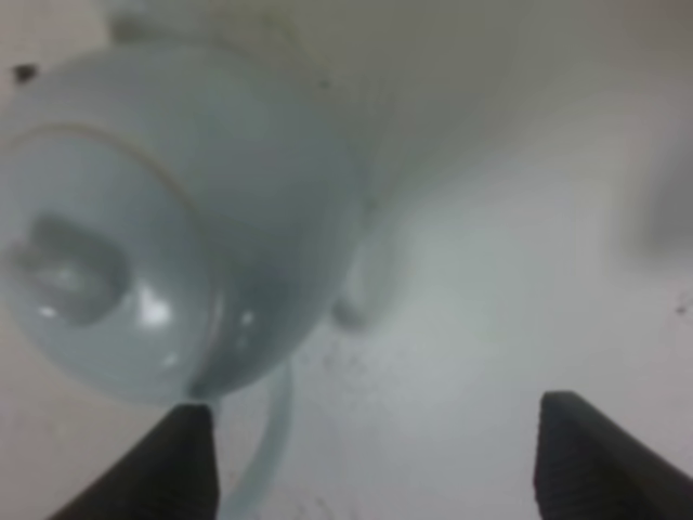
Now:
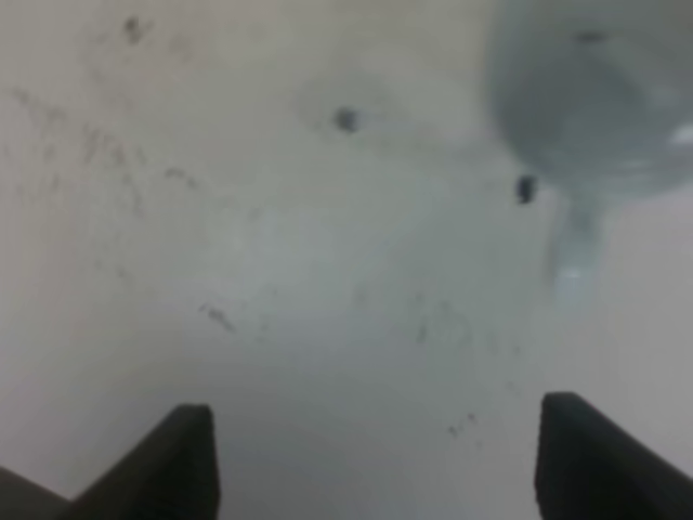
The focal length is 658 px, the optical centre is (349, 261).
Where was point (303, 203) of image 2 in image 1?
[75, 402]
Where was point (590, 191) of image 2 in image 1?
[335, 313]
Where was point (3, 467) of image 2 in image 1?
out of view
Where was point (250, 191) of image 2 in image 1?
[26, 402]
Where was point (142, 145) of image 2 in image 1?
out of view
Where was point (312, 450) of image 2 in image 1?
out of view
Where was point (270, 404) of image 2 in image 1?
out of view
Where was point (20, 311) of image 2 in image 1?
out of view
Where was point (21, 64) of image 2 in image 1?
out of view
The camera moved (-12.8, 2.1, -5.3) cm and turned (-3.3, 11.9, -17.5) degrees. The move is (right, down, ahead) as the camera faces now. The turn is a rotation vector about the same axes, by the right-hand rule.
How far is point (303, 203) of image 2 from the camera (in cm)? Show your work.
In image 1: (75, 402)
Lens distortion: small
Without the rotation = (75, 402) rotated by (3.3, -11.9, 17.5) degrees = (-128, 257)
Parallax in x = -128 - 303 = -431 px
Pixels from centre = -128 - 349 = -477 px
Depth = (focal length * move right - pixels from centre * move ahead) / parallax = (658 * (-12.8) - (-477) * (-5.3)) / (-431) = (-8422.4 - 2528.1) / (-431) = -10950.5 / (-431) = 25.4 cm
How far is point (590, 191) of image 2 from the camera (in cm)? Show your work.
In image 1: (335, 313)
Lens distortion: small
Without the rotation = (335, 313) rotated by (3.3, -11.9, 17.5) degrees = (188, 248)
Parallax in x = 188 - 590 = -402 px
Pixels from centre = 188 - 349 = -161 px
Depth = (focal length * move right - pixels from centre * move ahead) / parallax = (658 * (-12.8) - (-161) * (-5.3)) / (-402) = (-8422.4 - 853.3) / (-402) = -9275.7 / (-402) = 23.1 cm
